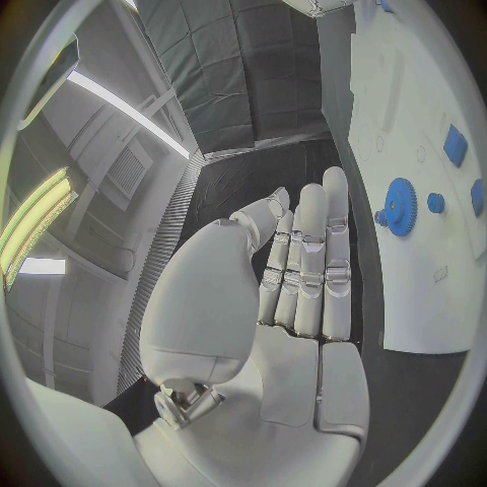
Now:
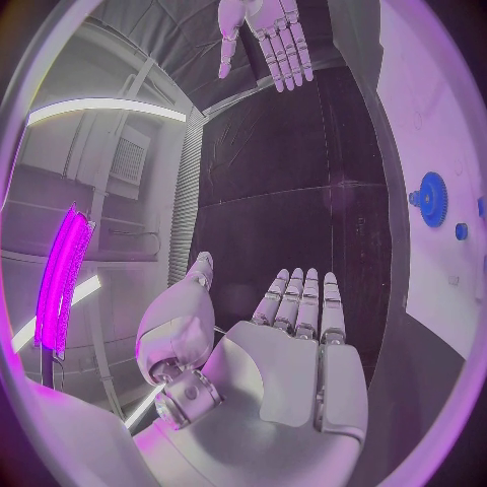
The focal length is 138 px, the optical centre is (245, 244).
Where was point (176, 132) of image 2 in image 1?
[176, 166]
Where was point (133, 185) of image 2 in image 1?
[125, 196]
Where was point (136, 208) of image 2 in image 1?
[121, 220]
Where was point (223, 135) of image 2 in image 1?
[217, 180]
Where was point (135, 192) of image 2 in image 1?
[125, 203]
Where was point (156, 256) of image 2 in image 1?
[127, 274]
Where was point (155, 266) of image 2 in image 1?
[124, 284]
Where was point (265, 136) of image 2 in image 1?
[253, 189]
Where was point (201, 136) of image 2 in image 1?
[197, 176]
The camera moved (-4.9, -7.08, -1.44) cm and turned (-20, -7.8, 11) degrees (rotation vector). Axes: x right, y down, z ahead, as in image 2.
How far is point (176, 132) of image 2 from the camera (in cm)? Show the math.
Same point in image 1: (176, 166)
Lens distortion: too large to triangulate
Estimated depth ~ 154.5 cm
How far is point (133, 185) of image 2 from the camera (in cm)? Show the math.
Same point in image 1: (125, 196)
Lens distortion: too large to triangulate
Estimated depth ~ 143.0 cm
